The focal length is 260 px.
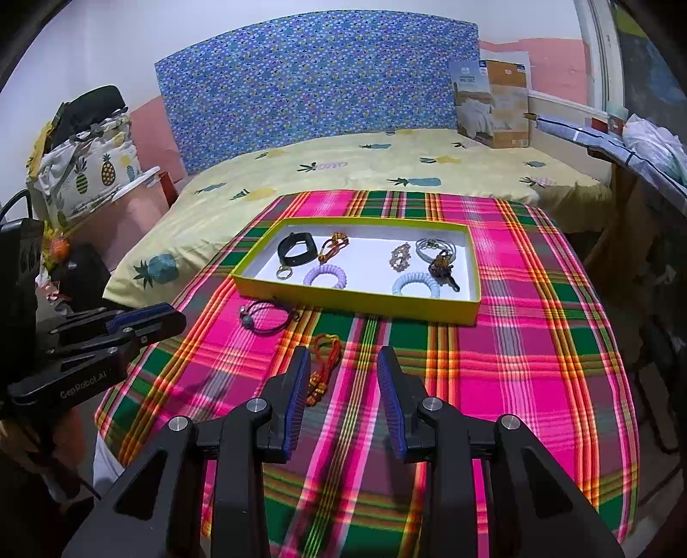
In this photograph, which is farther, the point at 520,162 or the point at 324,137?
the point at 324,137

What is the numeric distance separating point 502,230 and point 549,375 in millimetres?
259

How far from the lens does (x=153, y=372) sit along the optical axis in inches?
9.28

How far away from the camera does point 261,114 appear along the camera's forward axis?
1.200m

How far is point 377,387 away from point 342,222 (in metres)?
0.248

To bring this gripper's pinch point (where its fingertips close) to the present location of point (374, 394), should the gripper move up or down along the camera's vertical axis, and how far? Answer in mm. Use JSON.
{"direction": "down", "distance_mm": 51}

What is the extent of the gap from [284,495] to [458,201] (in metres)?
0.506

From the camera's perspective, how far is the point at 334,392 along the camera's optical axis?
0.693ft

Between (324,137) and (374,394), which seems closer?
(374,394)

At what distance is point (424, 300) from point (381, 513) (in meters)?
0.182

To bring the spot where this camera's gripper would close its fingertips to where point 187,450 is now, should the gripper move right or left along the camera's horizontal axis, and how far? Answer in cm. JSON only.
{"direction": "left", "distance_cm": 4.5}

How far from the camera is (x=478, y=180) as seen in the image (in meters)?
0.721

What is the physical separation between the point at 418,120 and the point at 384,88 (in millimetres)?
295

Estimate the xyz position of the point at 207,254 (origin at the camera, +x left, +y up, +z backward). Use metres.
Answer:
(0.347, 0.087, -0.619)

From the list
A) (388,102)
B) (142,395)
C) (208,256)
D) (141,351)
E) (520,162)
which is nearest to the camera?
(142,395)

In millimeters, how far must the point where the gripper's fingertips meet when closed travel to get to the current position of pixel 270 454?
70

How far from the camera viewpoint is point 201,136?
1198mm

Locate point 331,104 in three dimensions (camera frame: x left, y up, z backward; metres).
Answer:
(0.056, 1.028, -1.225)

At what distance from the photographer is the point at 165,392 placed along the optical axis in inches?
8.51

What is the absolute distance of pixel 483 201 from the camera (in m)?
0.440

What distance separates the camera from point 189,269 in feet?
2.048

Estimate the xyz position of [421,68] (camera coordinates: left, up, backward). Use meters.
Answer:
(-0.467, 1.293, -1.099)

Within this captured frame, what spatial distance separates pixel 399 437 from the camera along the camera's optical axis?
68 millimetres

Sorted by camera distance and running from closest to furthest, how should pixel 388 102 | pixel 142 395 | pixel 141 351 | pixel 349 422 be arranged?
pixel 349 422
pixel 142 395
pixel 141 351
pixel 388 102

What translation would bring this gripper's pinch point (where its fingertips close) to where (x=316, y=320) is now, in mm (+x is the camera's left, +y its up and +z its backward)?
(28, 3, -147)

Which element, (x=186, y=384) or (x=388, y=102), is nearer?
(x=186, y=384)

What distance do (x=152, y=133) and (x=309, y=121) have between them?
959 millimetres
